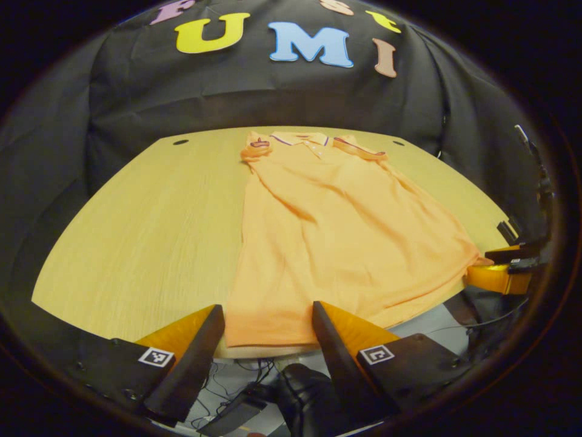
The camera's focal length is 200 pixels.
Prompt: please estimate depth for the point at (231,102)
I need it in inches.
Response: 25

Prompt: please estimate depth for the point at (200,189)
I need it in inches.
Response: 12

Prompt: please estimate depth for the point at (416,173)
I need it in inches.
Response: 17

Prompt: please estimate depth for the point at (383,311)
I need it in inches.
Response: 6

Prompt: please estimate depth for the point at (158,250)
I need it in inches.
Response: 8

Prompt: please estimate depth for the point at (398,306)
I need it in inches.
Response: 6

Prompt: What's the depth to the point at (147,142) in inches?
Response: 25

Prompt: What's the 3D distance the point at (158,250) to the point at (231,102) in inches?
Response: 28

